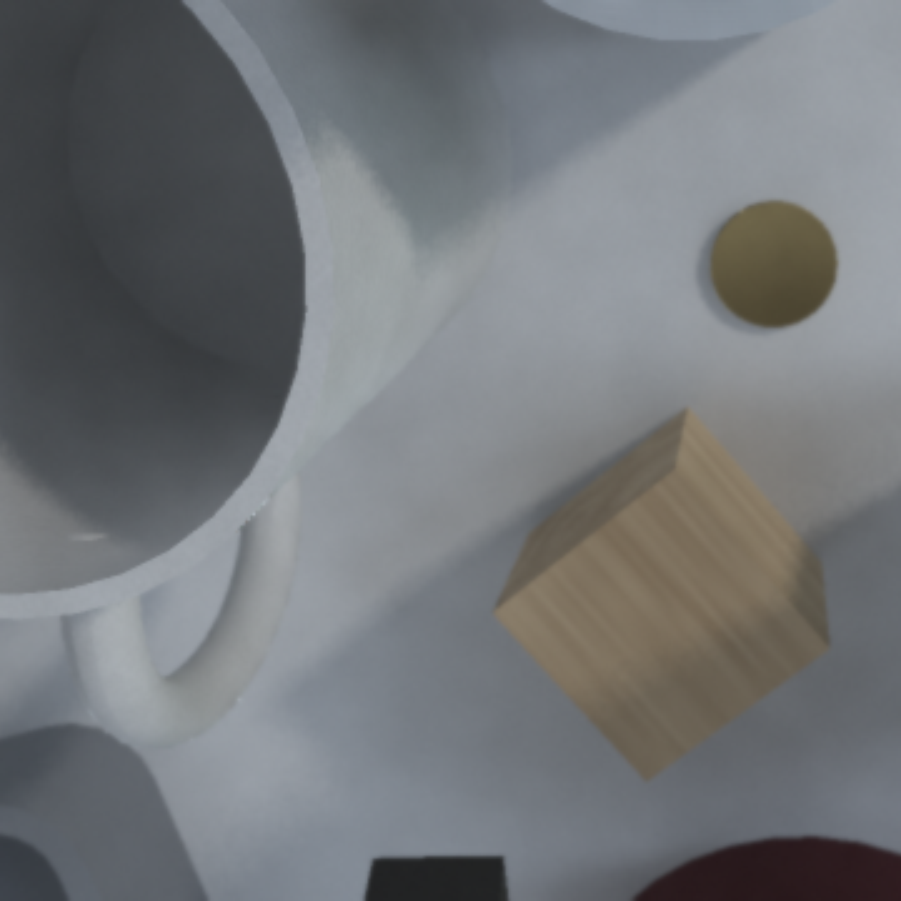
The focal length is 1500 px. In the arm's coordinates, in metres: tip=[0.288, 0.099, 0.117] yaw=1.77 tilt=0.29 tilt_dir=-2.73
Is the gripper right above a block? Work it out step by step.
Block: at (666, 596)
Spot straight below the gripper: (768, 427)
Error right in the picture ≈ -0.017 m
Error up in the picture ≈ -0.018 m
Picture right, in the arm's axes = (cos(yaw), sin(yaw)) = (cos(1.77), sin(1.77)) = (-0.198, 0.980)
Picture up, in the arm's axes = (-sin(yaw), cos(yaw)) = (-0.980, -0.198)
Move = error right × picture right + error up × picture up = -0.017 × (-0.198, 0.980) + (-0.018) × (-0.980, -0.198) = (0.021, -0.013) m
Target = tip + move = (0.288, 0.099) + (0.021, -0.013) = (0.309, 0.086) m
Distance to move = √(0.021² + (-0.013)²) = 0.025 m
Lined up (within 0.02 m)? 0.025 ≥ 0.02, so no
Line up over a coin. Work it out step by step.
Coin: at (774, 264)
Spot straight below the gripper: (768, 427)
Error right in the picture ≈ 0.001 m
Error up in the picture ≈ 0.030 m
Picture right, in the arm's axes = (cos(yaw), sin(yaw)) = (cos(1.77), sin(1.77)) = (-0.198, 0.980)
Picture up, in the arm's axes = (-sin(yaw), cos(yaw)) = (-0.980, -0.198)
Move = error right × picture right + error up × picture up = 0.001 × (-0.198, 0.980) + 0.030 × (-0.980, -0.198) = (-0.030, -0.005) m
Target = tip + move = (0.288, 0.099) + (-0.030, -0.005) = (0.258, 0.094) m
Distance to move = √((-0.030)² + (-0.005)²) = 0.030 m
Lined up to begin with (within 0.02 m)? 0.030 ≥ 0.02, so no
